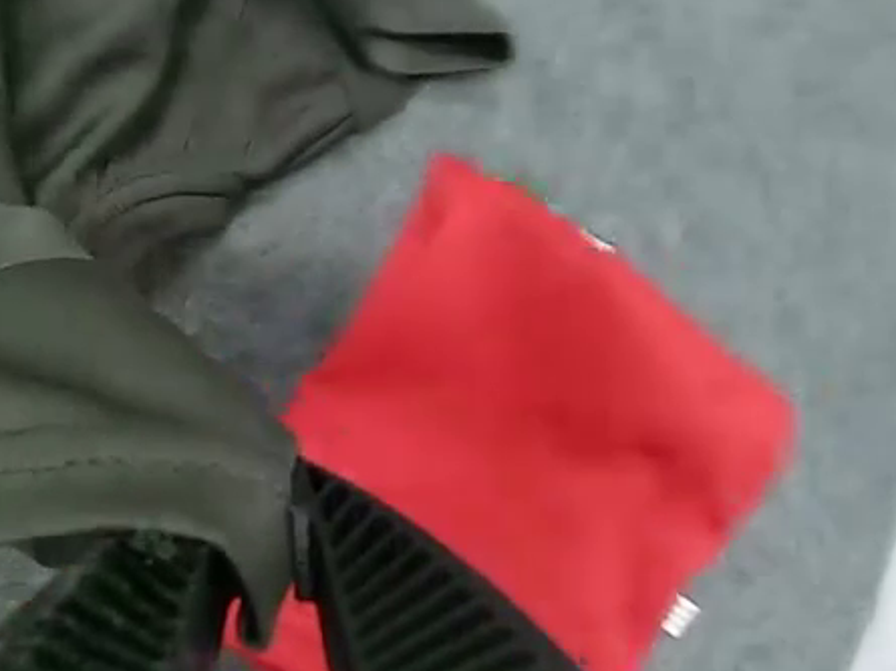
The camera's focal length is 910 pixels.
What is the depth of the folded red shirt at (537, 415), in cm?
30.2
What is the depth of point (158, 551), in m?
0.116
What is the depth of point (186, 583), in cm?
11.0
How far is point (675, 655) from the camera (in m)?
0.438
